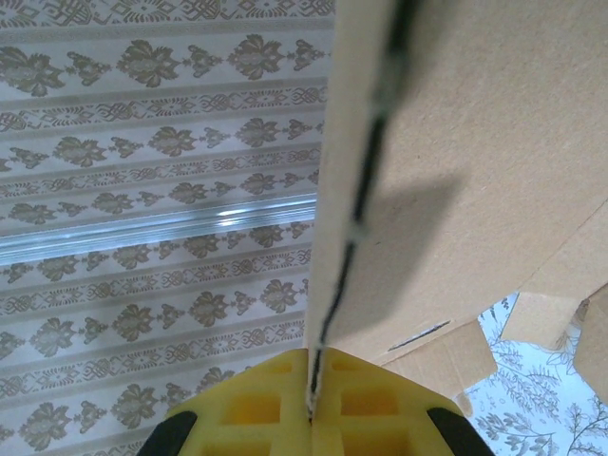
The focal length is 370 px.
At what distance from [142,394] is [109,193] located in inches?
13.84

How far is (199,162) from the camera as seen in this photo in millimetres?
638

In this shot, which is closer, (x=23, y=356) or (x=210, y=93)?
(x=210, y=93)

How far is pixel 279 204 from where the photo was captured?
787 mm

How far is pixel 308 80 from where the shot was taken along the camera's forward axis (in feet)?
1.751

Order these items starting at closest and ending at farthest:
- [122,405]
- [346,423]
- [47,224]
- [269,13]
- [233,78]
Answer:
1. [346,423]
2. [269,13]
3. [233,78]
4. [122,405]
5. [47,224]

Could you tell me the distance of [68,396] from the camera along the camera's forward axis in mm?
608

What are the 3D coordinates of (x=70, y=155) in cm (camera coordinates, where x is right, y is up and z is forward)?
(-35.8, 11.0, 55.8)

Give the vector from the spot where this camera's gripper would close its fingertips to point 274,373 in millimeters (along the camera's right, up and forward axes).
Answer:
(-8, 5, -16)

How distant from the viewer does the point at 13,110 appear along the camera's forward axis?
471mm

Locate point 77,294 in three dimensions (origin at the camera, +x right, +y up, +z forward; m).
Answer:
(-0.429, -0.124, 0.688)

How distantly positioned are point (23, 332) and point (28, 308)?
43 mm

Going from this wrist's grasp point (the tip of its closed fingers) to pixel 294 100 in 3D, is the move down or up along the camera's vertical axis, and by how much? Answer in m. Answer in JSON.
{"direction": "up", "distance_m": 0.229}

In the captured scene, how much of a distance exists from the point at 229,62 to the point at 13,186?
411 millimetres

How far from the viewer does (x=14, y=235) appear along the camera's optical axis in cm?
69.0

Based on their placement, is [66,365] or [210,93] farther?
[66,365]

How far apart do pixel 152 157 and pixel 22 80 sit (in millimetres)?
196

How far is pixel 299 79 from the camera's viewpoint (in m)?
0.528

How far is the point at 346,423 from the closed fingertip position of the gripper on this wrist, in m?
0.033

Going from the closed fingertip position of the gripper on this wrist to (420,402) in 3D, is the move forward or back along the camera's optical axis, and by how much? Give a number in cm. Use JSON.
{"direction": "back", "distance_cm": 2.8}

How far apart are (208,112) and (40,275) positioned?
0.469 metres

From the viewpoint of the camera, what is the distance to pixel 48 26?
15.44 inches

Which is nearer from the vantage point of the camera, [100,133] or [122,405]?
[100,133]

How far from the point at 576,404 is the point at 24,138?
27.00 inches

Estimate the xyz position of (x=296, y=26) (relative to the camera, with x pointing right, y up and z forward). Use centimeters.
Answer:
(-1.2, 24.9, 45.5)

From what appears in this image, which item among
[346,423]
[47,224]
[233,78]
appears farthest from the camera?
[47,224]

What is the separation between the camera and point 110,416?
60.1 centimetres
